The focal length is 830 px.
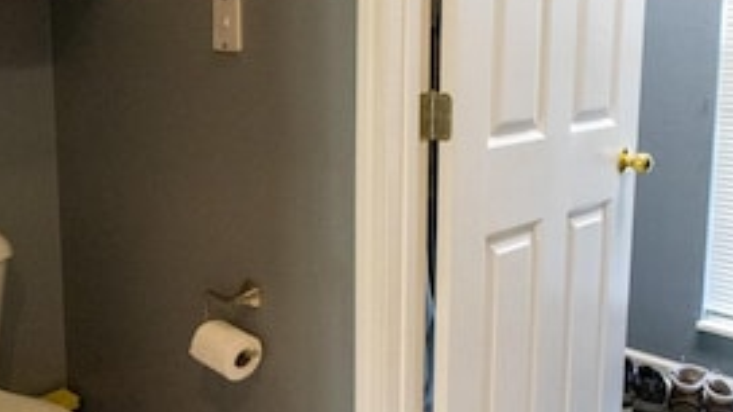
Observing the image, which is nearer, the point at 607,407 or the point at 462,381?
the point at 462,381

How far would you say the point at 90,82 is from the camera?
6.81 feet

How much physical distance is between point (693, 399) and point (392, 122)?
5.62 feet

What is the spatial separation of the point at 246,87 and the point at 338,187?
0.30 metres

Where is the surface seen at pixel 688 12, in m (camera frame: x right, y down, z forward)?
(1.04, -0.63, 2.65)

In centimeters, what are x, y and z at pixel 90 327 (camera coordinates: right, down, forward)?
(-74, 32, 226)

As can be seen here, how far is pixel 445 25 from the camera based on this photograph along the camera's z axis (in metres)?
1.50

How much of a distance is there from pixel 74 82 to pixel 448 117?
3.61ft

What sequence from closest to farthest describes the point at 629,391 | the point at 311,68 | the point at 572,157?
the point at 311,68 → the point at 572,157 → the point at 629,391

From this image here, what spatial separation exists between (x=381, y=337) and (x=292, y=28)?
0.61 m

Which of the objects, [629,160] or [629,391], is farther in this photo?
[629,391]

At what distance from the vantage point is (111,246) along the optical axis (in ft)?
6.97

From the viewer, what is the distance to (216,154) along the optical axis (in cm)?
178

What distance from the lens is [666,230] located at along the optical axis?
2.82 metres

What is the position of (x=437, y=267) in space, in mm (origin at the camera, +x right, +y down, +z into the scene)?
(137, 115, 1609)

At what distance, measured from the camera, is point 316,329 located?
1.67 m

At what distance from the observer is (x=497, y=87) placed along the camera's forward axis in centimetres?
160

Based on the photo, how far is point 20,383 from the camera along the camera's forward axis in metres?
2.29

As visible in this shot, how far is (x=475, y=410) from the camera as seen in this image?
1720 millimetres

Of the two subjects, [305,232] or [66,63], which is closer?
[305,232]

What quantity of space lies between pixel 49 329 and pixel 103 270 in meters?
0.30

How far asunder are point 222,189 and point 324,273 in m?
0.33

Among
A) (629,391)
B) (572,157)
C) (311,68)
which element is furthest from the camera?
(629,391)
